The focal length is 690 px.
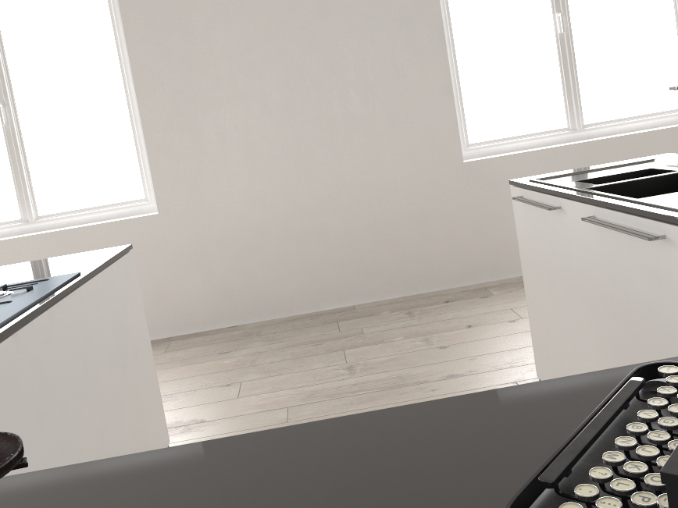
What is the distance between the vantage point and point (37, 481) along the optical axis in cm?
73

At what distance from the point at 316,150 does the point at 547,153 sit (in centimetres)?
155

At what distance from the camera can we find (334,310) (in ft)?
15.1

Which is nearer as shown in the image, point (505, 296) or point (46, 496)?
point (46, 496)

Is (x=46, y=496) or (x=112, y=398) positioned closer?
(x=46, y=496)

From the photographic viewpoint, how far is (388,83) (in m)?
4.46

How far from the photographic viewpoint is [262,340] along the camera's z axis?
4.22 meters

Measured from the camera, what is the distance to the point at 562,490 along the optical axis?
0.55 m

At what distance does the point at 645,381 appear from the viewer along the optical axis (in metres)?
0.71

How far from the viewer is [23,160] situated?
4575 millimetres

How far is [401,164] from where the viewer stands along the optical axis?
15.0 feet

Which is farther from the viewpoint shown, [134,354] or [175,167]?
[175,167]

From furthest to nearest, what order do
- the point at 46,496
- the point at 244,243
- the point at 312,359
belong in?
the point at 244,243 > the point at 312,359 > the point at 46,496

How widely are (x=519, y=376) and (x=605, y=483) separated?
8.56 ft

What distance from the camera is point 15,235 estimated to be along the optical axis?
184 inches

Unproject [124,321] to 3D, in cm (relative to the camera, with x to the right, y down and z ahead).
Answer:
(-73, 23, 236)

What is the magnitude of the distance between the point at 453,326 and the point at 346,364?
27.3 inches

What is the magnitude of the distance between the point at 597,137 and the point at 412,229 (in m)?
1.46

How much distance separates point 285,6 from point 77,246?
2.08m

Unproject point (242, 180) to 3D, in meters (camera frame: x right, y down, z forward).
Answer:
(-0.64, -0.48, 4.52)

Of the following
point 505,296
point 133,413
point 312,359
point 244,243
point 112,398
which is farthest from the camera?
point 244,243

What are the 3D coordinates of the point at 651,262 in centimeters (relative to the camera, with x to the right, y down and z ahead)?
(73, 2, 164)

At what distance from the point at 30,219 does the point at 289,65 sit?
203 centimetres
